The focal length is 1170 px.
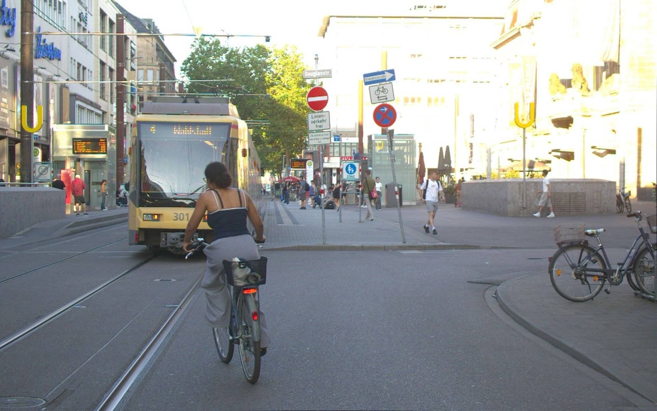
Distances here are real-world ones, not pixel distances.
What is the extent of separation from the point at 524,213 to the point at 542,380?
1474 inches

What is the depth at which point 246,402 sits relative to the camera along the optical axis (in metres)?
8.31

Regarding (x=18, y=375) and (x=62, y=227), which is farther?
(x=62, y=227)

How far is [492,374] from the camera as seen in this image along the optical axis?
9865 millimetres

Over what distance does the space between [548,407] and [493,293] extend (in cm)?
902

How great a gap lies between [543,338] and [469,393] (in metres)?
3.73

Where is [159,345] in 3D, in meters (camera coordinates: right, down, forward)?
(-1.61, 1.39, 11.37)

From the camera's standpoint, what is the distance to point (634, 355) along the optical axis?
10599 mm

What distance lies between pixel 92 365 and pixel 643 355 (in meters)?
4.89

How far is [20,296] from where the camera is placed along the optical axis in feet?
52.9

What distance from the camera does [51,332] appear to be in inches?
489

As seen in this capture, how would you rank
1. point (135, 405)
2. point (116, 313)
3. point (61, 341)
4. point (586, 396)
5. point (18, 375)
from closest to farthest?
point (135, 405) < point (586, 396) < point (18, 375) < point (61, 341) < point (116, 313)

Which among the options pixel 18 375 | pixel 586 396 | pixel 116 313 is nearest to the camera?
pixel 586 396

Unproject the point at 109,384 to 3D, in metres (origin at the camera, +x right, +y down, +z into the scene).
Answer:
(-1.67, 1.40, 9.05)

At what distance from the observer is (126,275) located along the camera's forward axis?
20.3 meters

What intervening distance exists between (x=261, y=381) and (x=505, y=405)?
1.79m

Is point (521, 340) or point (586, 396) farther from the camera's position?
point (521, 340)

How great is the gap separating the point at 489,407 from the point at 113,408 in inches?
104

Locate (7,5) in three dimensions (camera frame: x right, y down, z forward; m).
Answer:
(-17.37, -10.62, 63.96)

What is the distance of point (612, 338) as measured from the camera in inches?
462

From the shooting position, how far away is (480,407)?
836 centimetres

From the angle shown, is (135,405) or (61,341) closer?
(135,405)

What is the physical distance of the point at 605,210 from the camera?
46.5 m
